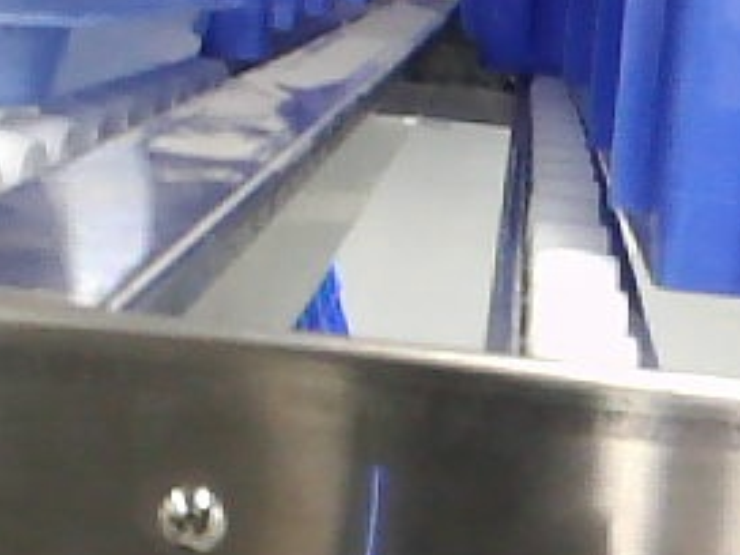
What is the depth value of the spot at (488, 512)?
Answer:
about 18.8 cm
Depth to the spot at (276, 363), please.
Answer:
about 18.5 cm
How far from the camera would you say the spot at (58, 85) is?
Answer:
about 43.7 cm
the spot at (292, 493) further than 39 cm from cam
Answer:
no
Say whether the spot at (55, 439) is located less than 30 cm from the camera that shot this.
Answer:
yes
